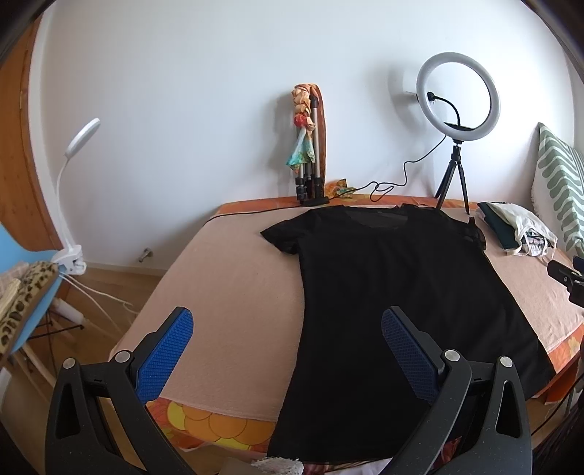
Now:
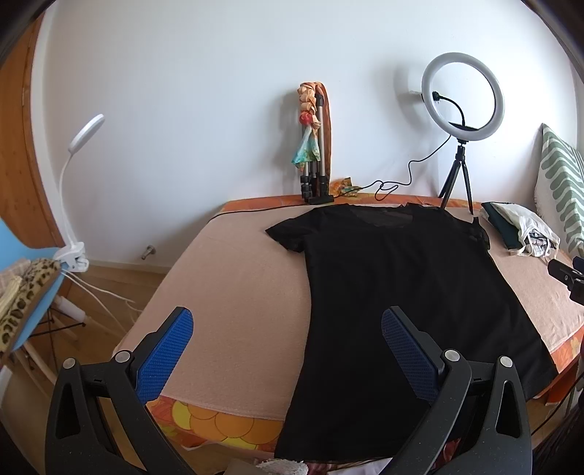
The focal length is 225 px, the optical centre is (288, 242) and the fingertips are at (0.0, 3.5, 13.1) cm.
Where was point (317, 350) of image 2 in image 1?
[309, 353]
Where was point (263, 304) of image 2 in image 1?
[256, 307]
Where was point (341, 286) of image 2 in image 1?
[334, 288]
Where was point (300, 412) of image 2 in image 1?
[292, 413]
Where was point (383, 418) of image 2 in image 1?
[375, 420]
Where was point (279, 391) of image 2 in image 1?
[270, 393]
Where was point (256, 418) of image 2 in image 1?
[249, 419]
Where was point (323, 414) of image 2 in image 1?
[315, 415]
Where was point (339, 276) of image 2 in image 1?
[332, 278]
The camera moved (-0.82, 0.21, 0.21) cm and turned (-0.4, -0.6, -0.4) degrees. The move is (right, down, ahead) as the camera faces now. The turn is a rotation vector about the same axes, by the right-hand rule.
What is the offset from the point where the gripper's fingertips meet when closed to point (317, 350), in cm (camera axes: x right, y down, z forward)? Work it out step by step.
In image 1: (309, 353)
Lens distortion: small
Corrected for the turn = (309, 353) rotated by (0.4, 0.6, 0.4) degrees = (311, 351)
Disparity in x = 311 − 317 = -6 px, too small to triangulate
Depth by eye ≈ 25.1 cm
Right of the camera ≈ 3.6 cm
Down from the camera ≈ 13.3 cm
Offset = (right, down, depth) − fingertips = (3.6, 13.3, 25.1) − (0.0, 3.5, 13.1) = (3.6, 9.8, 12.0) cm
Between the fingers? no
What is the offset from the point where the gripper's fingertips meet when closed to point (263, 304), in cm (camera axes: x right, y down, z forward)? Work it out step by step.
In image 1: (256, 307)
Lens distortion: small
Corrected for the turn = (256, 307) rotated by (0.4, 0.6, 0.4) degrees = (258, 305)
Disparity in x = 258 − 263 = -5 px, too small to triangulate
Depth by eye ≈ 33.6 cm
Right of the camera ≈ -3.7 cm
Down from the camera ≈ 9.6 cm
Offset = (right, down, depth) − fingertips = (-3.7, 9.6, 33.6) − (0.0, 3.5, 13.1) = (-3.7, 6.1, 20.5) cm
Between the fingers? no
